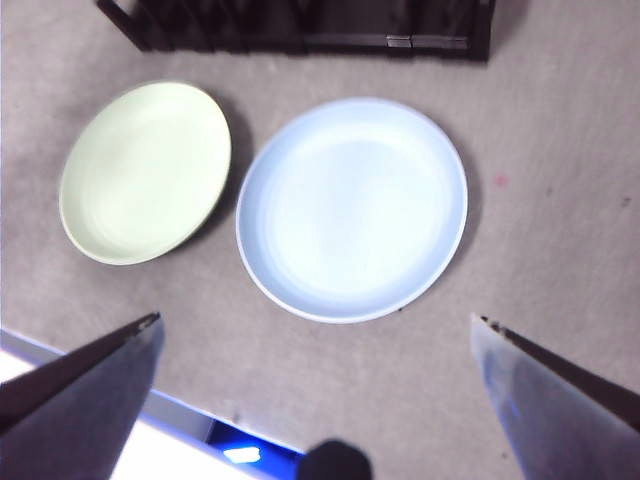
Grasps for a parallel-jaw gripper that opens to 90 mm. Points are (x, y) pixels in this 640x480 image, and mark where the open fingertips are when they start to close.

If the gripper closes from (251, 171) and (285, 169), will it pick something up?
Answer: Yes

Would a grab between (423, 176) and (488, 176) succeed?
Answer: Yes

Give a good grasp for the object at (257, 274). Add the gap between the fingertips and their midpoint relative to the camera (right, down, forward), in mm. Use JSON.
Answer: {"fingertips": [[340, 144], [343, 95]], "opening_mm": 53, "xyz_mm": [13, -112, 425]}

